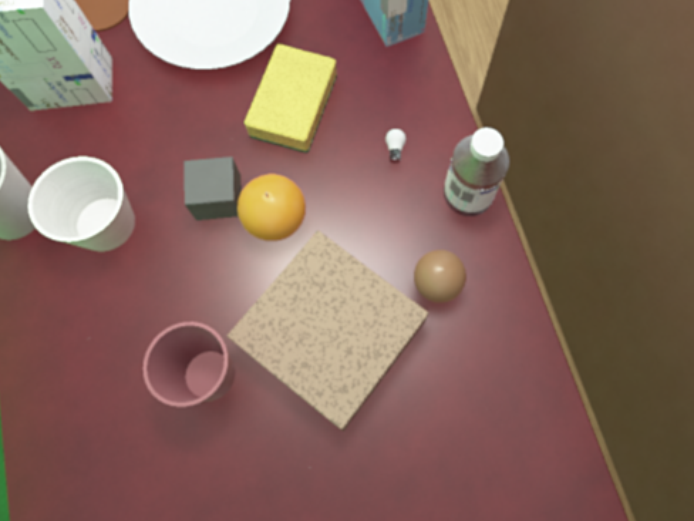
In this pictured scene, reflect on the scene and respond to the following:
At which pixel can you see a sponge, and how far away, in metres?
[292, 98], 0.748 metres

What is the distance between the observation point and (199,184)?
0.705 metres

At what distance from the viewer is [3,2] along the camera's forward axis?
0.628m

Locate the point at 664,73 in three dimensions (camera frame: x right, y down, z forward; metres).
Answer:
(0.389, -0.228, 0.741)

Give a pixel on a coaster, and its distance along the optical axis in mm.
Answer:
(101, 0), 833 mm

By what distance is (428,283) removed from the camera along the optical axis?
0.667 m

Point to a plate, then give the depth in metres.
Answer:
(209, 3), 0.827 metres

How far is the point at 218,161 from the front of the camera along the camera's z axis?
0.712 m

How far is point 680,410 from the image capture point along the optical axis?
0.953m

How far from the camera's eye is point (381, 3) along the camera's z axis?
747mm

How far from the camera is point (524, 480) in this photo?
657mm

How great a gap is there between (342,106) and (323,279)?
23.8 cm

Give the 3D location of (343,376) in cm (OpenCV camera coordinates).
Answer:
(-0.2, 11.3, 64.4)

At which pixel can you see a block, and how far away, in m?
[212, 188], 0.703 m

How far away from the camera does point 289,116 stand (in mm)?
742
